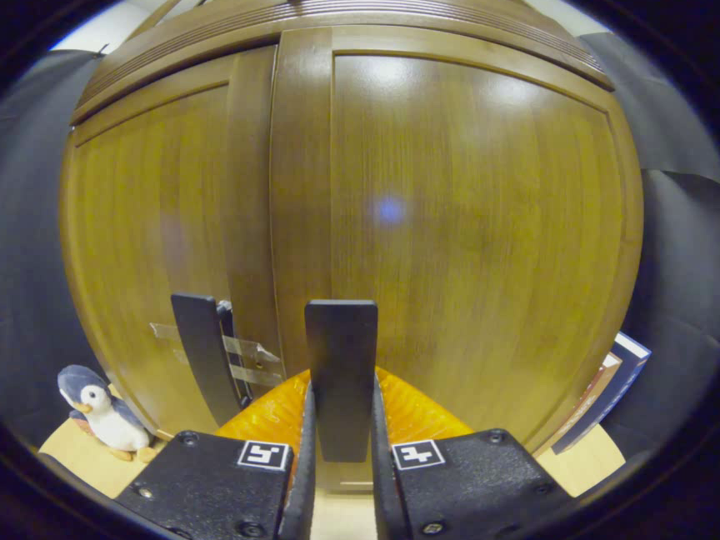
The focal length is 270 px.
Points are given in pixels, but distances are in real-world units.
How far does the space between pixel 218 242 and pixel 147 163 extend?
0.096m

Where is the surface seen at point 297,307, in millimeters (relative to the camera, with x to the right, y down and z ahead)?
(-36, 24, 149)

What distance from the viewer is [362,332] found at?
0.372 feet

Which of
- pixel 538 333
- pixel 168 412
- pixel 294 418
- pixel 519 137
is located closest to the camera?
pixel 294 418

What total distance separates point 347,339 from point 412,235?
6.7 cm

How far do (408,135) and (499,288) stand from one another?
10.7 cm

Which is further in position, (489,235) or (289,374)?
(289,374)

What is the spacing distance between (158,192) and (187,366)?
0.163 m

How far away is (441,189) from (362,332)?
3.45 inches

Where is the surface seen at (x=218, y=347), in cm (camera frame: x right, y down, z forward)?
(-7.9, 5.1, 13.0)

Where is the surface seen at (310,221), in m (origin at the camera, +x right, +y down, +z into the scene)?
(-0.025, -0.029, 0.133)

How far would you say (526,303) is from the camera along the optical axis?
0.140 metres

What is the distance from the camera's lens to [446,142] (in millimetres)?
118

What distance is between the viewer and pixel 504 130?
0.114 m

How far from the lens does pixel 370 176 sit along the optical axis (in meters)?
0.126

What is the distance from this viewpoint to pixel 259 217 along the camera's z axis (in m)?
0.133

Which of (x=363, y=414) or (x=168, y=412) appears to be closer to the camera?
(x=363, y=414)

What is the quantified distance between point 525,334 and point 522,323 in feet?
0.036

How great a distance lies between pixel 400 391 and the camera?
11.3 centimetres

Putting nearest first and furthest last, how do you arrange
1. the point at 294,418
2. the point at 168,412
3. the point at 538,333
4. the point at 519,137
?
1. the point at 294,418
2. the point at 519,137
3. the point at 538,333
4. the point at 168,412

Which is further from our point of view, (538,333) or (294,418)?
(538,333)

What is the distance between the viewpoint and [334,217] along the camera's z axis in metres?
0.133

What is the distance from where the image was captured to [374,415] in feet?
0.307
